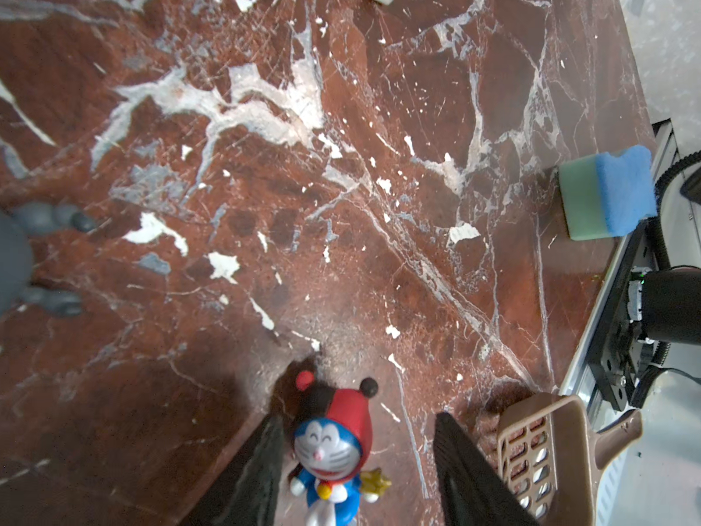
From where this photo was taken, how far away is pixel (510,20), in centimetres? Digits only. 21.1
What depth does the camera see the brown slotted plastic scoop at (544,437) at, in centimetres? Digits only. 20.7
Tell me the distance from the viewpoint to pixel (647,255). Give it in centimetres. Digits only. 30.7
Depth reading at the red marble counter at (394,228), in centimetres? Digits only. 14.7
Looking from the camera, how much further away is pixel (593,101) than pixel (593,212), in centimetres? Digits only. 6.0
